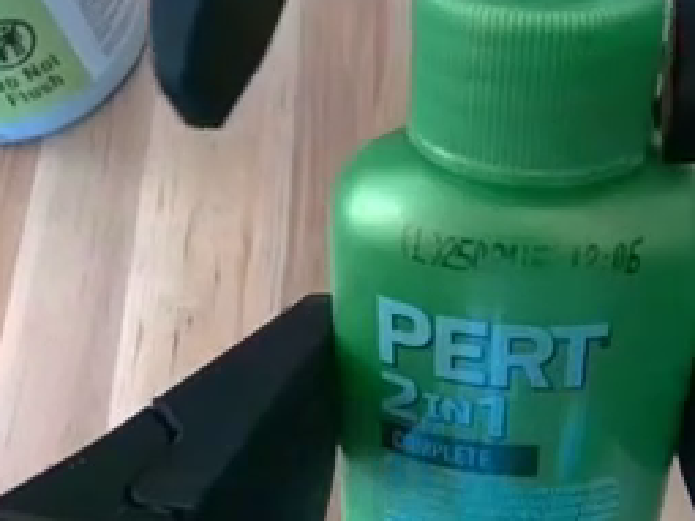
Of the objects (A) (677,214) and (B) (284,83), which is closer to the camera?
(A) (677,214)

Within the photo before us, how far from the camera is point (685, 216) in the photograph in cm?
8.2

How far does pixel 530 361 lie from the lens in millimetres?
83

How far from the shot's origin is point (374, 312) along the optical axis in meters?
0.088

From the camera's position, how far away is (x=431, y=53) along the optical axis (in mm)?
80

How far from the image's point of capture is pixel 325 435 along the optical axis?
0.093 m

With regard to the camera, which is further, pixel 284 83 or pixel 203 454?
pixel 284 83

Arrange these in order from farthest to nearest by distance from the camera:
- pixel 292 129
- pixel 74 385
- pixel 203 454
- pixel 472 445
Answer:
pixel 292 129 → pixel 74 385 → pixel 472 445 → pixel 203 454

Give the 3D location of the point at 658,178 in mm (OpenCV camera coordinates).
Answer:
(30, -8, 82)

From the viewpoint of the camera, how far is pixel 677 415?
9.3cm

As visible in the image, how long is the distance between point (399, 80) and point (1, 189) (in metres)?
0.165

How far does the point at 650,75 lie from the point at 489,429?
0.123 ft

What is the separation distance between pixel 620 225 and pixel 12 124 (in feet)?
1.056

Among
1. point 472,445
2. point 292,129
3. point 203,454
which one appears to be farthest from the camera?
point 292,129

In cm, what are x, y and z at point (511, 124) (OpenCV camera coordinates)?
(1.5, -1.2, 7.8)

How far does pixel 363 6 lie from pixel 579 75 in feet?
1.051

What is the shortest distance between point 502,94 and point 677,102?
0.068 ft

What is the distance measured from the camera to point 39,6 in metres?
0.317

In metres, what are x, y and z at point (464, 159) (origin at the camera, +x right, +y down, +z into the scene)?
(0.011, -0.009, 0.081)

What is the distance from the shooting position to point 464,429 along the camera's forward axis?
0.291ft

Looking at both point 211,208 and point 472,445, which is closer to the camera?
point 472,445

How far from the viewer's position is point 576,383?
8.4 centimetres
